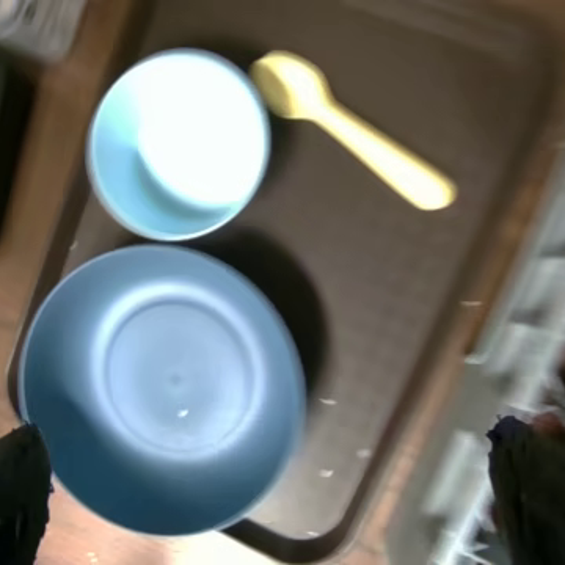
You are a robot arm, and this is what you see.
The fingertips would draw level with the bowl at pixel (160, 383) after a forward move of 25.2 centimeters.
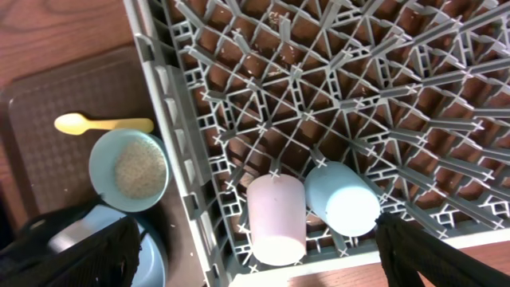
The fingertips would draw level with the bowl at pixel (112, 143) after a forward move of 26.7 centimeters.
